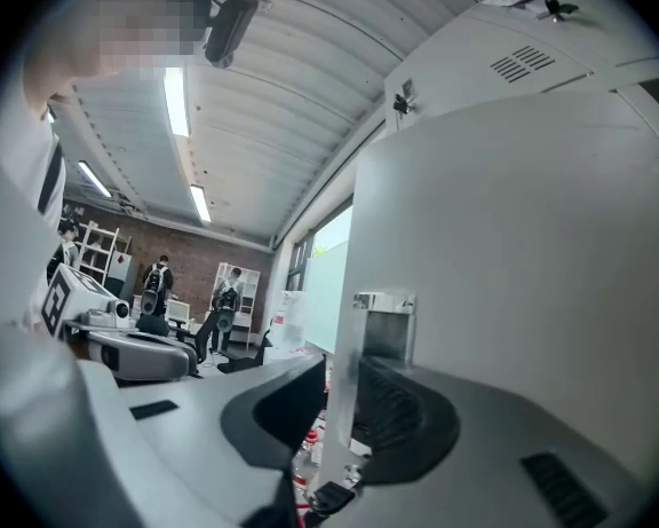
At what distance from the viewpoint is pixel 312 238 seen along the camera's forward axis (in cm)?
304.8

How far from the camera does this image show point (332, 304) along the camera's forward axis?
74.72 inches

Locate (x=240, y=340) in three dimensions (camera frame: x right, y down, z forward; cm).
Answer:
(-210.4, 177.5, 364.9)

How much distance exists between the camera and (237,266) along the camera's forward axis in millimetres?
4096

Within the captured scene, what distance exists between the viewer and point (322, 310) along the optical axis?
2066mm

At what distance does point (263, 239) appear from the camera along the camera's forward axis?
4.387 metres

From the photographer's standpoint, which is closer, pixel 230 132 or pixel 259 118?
pixel 259 118

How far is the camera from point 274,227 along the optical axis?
3919 millimetres

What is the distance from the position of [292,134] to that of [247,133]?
0.526 metres

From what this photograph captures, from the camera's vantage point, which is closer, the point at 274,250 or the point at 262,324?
the point at 262,324

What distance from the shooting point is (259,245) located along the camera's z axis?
4257 mm

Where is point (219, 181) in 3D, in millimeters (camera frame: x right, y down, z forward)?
(-1802, -1334, 2438)

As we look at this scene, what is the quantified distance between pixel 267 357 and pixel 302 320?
0.392m

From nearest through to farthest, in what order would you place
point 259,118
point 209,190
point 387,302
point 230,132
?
point 387,302
point 259,118
point 230,132
point 209,190

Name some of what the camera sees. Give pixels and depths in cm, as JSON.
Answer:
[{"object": "small metal latch bracket", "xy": [387, 309], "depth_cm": 9.9}]

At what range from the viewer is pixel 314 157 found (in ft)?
6.292

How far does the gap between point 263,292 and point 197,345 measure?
2286mm

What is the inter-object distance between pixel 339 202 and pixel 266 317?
3.023 meters
